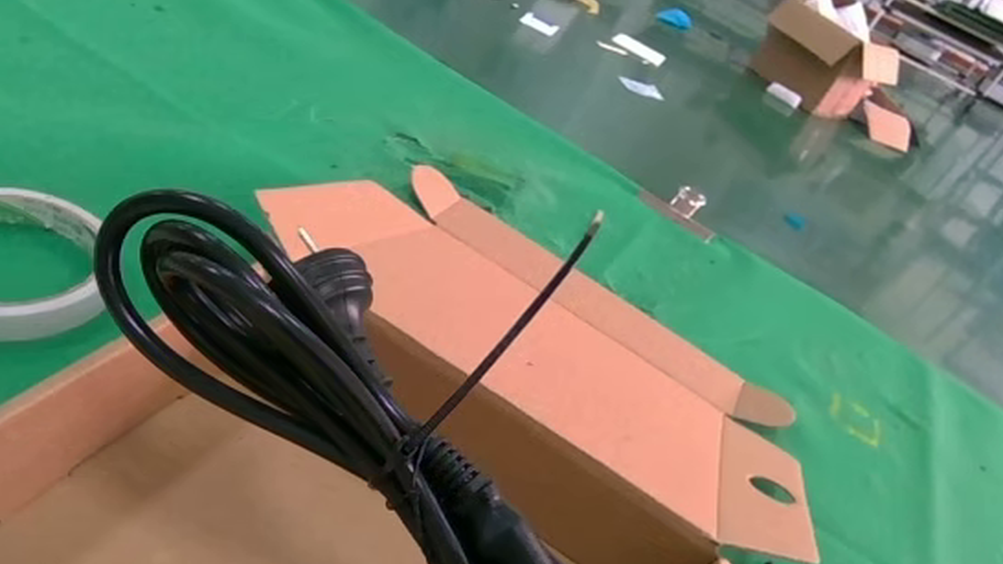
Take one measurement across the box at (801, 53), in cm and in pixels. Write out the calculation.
True size ≈ 60.0 cm
Edges: (766, 35), (868, 89)
Size in pixels = √((868 − 766)² + (89 − 35)²) = 115 px
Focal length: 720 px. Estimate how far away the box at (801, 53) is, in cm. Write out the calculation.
Distance from the camera = focal length × true size / size in pixels = 720 × 60.0 / 115 = 375.7 cm
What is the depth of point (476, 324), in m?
0.392
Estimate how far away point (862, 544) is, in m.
0.419
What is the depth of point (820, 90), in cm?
367.9
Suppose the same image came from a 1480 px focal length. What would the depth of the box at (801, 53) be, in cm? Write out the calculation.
Distance from the camera = focal length × true size / size in pixels = 1480 × 60.0 / 115 = 772.2 cm
